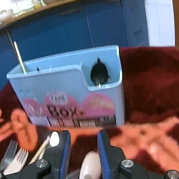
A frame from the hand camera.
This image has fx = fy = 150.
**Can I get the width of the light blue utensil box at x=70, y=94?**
approximately 0.115 meters

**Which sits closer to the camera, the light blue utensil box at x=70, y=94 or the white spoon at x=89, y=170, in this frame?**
the white spoon

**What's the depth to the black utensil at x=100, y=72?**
approximately 0.250 meters

